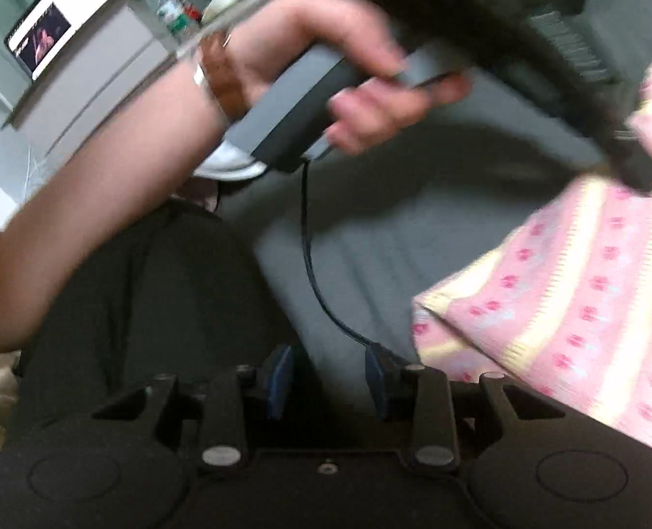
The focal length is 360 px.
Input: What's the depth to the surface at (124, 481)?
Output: about 0.046 metres
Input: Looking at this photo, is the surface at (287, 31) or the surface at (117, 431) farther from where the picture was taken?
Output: the surface at (287, 31)
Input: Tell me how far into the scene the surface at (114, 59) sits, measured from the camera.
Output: about 0.414 metres
